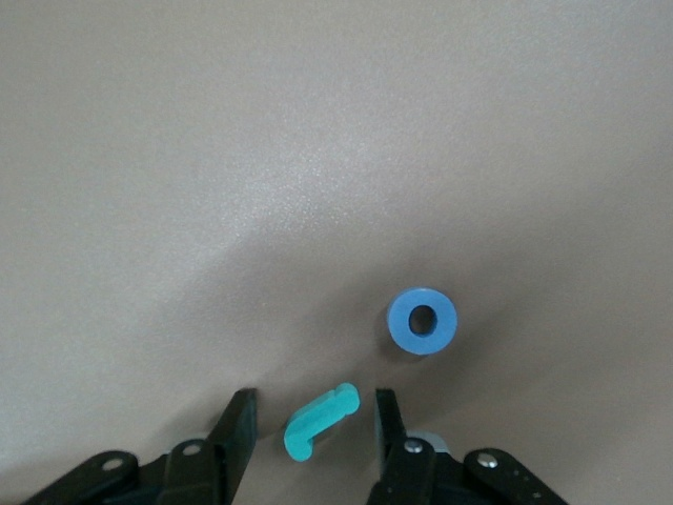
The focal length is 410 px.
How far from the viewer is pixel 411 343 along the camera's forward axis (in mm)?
151

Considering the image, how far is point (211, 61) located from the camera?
0.153 m

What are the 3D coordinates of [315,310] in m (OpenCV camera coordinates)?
(-0.009, 0.021, 0.156)

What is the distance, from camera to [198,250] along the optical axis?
15.5 cm

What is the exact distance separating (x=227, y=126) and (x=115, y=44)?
52 millimetres

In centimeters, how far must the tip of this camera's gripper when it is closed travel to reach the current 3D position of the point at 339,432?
1.4

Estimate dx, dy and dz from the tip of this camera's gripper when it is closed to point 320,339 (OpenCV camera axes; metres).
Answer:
(0.003, -0.031, -0.008)

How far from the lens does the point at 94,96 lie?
0.500 ft

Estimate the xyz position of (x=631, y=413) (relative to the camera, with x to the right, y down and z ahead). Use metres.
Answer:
(0.114, 0.061, 0.158)

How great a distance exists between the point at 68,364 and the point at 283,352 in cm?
8.3

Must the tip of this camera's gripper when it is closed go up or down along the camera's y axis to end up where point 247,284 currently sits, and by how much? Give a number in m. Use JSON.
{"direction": "up", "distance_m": 0.052}

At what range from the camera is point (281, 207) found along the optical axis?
0.508ft

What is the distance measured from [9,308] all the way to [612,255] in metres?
0.233

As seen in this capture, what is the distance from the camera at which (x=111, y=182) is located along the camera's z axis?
0.154 m

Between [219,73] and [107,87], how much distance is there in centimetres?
4.2

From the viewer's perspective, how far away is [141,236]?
15.4cm

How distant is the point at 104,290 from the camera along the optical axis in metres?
0.155

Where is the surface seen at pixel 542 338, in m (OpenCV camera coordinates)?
(0.078, 0.031, 0.157)

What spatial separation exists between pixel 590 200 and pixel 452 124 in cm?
6.1

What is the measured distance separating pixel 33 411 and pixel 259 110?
0.144m

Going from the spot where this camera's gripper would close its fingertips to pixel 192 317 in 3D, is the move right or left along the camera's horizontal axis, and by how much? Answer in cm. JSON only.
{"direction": "left", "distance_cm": 4.6}

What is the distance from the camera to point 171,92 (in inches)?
6.02
